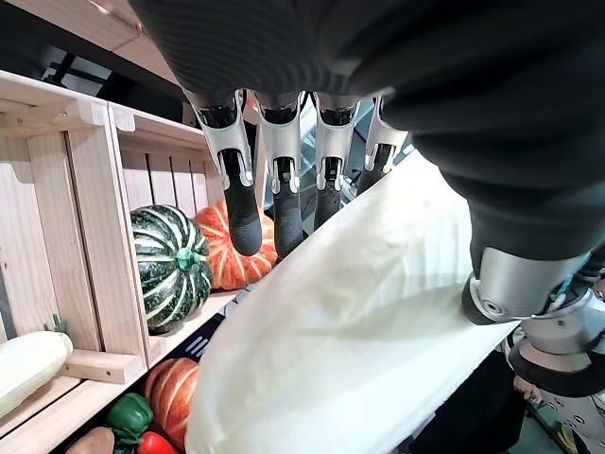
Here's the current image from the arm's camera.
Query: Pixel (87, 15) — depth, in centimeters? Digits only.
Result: 33.0
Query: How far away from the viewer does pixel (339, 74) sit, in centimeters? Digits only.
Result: 7.0
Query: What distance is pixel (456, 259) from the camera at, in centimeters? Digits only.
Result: 10.6
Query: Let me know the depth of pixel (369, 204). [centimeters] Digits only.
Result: 11.6
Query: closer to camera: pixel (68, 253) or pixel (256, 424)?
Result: pixel (256, 424)
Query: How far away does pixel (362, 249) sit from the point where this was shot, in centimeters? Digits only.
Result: 10.4
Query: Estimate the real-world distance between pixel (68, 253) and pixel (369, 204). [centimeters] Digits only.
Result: 51.8
